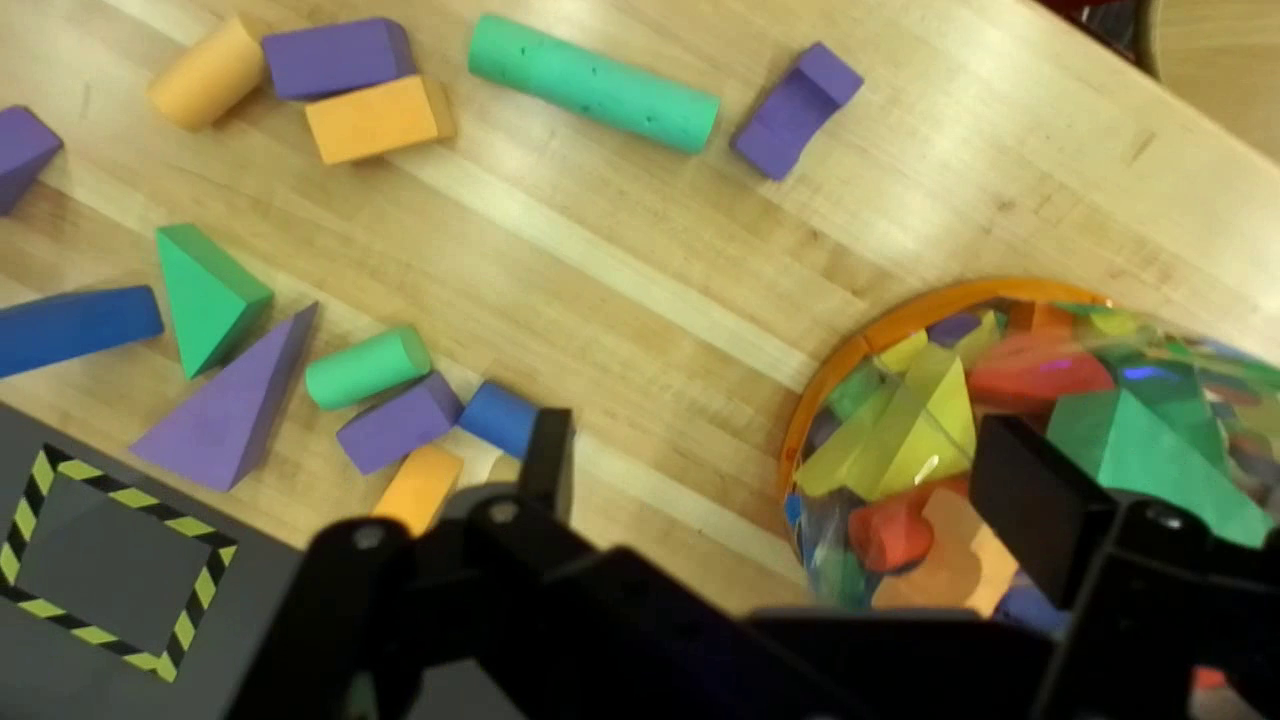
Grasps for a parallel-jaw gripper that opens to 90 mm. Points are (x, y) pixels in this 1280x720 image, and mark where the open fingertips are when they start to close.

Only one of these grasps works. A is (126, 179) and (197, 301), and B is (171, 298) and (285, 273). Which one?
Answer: B

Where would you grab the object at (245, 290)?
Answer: [[181, 217], [258, 332]]

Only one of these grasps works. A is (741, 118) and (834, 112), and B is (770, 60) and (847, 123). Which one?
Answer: B

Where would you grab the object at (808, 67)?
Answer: [[753, 84], [822, 145]]

